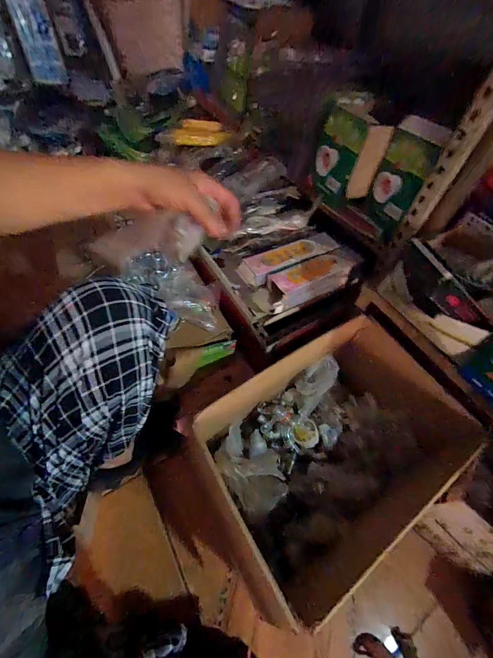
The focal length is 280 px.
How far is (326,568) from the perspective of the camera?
0.486 meters

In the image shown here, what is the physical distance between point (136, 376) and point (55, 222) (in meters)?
0.201

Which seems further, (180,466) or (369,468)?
(180,466)

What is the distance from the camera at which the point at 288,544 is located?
1.718ft

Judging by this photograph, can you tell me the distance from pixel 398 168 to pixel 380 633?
847 millimetres

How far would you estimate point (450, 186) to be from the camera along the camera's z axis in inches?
18.75

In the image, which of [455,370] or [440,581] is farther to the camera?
[440,581]

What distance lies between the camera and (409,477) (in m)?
0.545

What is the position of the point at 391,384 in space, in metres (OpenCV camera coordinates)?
(0.316, 0.120, 0.616)

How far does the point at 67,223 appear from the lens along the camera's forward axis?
325mm

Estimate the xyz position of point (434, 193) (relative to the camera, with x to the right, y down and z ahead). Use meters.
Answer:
(0.328, -0.236, 0.492)

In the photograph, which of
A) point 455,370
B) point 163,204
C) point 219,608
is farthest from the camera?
point 219,608

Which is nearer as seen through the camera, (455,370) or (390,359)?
(455,370)

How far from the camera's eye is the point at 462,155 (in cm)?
43.7

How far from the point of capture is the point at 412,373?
1.922 feet

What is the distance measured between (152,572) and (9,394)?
0.435 metres

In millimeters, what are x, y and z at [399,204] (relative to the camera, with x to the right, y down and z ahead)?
(296, -239, 543)

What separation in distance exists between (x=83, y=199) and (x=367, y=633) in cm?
82.8

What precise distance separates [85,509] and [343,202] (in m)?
0.840

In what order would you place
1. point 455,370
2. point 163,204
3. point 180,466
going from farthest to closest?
point 180,466, point 455,370, point 163,204

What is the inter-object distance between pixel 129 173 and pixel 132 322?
6.36 inches

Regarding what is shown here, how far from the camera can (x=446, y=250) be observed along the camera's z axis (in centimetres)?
49.0

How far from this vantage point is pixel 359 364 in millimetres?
647
